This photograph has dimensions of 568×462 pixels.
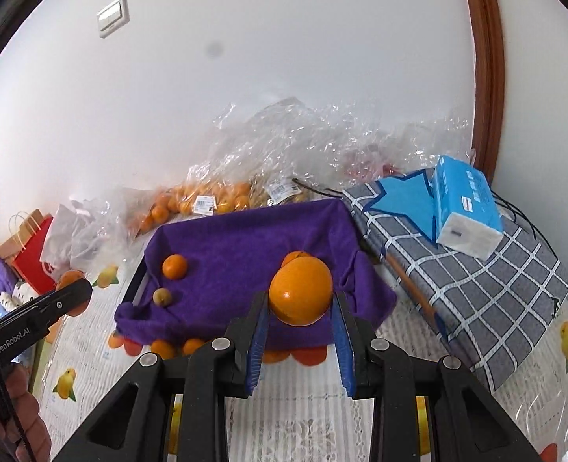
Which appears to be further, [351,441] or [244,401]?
[244,401]

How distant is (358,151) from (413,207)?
6.76 inches

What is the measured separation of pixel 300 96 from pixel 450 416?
0.497 meters

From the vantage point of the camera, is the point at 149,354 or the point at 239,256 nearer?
the point at 149,354

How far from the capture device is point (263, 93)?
0.423 m

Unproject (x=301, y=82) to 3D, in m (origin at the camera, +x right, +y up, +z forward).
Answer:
(0.030, 0.287, 0.407)

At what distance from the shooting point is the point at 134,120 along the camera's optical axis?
0.446 metres

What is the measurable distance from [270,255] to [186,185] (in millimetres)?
282

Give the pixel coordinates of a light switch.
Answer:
[114, 16]

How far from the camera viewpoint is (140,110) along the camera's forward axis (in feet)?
1.421

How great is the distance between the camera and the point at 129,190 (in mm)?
415

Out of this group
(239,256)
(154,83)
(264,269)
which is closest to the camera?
(264,269)

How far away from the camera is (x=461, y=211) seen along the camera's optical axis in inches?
8.83

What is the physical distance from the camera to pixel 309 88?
412mm

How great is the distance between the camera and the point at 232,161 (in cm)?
47.2

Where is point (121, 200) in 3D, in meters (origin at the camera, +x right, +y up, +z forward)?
(-0.311, 0.060, 0.387)

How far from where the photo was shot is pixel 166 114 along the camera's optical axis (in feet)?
1.456

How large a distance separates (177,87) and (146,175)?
0.234 m
